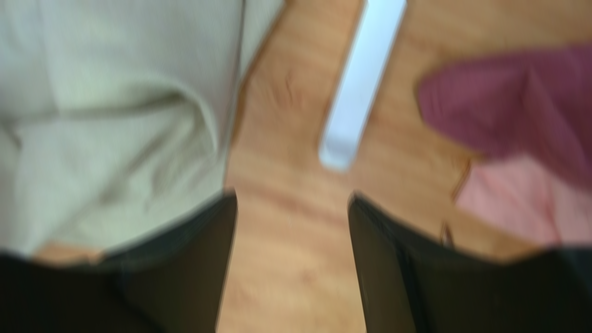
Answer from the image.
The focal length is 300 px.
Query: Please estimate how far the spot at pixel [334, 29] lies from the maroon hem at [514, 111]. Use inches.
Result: The spot at pixel [334, 29] and the maroon hem at [514, 111] sit about 6.1 inches from each other.
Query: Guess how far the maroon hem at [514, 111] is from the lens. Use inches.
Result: From the viewpoint of this photo, the maroon hem at [514, 111] is 9.0 inches away.
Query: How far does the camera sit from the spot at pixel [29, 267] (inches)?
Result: The distance between the lens and the spot at pixel [29, 267] is 1.6 inches.
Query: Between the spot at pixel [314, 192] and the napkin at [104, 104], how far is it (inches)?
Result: The Euclidean distance from the napkin at [104, 104] to the spot at pixel [314, 192] measures 7.1 inches.
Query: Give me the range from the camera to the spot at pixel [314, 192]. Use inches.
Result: The picture puts the spot at pixel [314, 192] at a depth of 10.8 inches.
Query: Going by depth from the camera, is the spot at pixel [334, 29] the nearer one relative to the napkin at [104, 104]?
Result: No.
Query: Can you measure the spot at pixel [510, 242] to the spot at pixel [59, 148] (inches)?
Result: A string stretched from the spot at pixel [510, 242] to the spot at pixel [59, 148] would measure 15.5 inches.
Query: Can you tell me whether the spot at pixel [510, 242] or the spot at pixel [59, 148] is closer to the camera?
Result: From the camera's viewpoint, the closer of the spot at pixel [510, 242] and the spot at pixel [59, 148] is the spot at pixel [59, 148].
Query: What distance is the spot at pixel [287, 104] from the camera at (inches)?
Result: Relative to the camera, the spot at pixel [287, 104] sits at a depth of 10.2 inches.
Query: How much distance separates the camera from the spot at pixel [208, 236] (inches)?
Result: The spot at pixel [208, 236] sits 4.2 inches from the camera.
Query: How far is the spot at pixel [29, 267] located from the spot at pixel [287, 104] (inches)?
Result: The distance from the spot at pixel [29, 267] to the spot at pixel [287, 104] is 9.1 inches.
